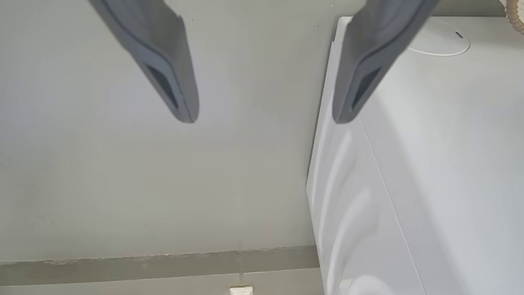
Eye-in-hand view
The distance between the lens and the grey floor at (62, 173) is 69.4 cm.
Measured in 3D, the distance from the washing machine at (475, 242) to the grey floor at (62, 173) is 72.2 cm.
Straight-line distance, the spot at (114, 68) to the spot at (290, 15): 27.8 cm.
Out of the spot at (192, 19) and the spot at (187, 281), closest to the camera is the spot at (192, 19).
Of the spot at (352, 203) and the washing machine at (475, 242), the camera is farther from the spot at (352, 203).
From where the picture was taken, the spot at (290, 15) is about 49.2 cm away.
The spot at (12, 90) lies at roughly 54.7 cm from the camera.
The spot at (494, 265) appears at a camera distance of 22.0 cm.
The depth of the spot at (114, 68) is 53.6 cm.
